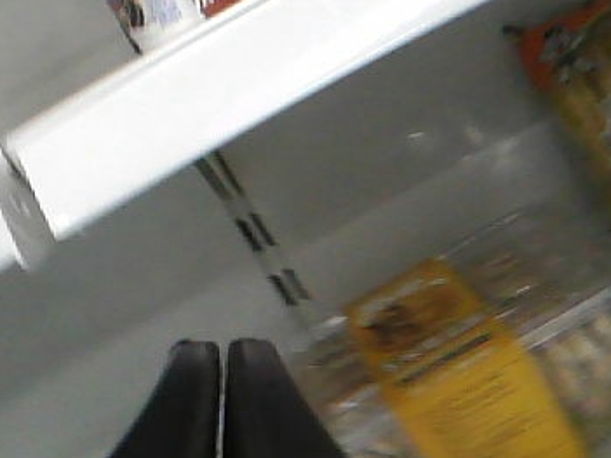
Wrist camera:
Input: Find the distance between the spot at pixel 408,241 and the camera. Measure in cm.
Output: 64.7 centimeters or so.
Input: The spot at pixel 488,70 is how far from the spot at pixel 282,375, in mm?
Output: They're about 541 millimeters apart.
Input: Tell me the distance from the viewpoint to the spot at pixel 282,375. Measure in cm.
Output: It's about 10.4 centimeters away.
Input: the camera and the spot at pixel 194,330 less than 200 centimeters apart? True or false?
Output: True
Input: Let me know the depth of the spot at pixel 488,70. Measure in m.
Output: I'd estimate 0.613 meters.
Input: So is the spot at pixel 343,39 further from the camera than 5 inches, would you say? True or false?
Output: True
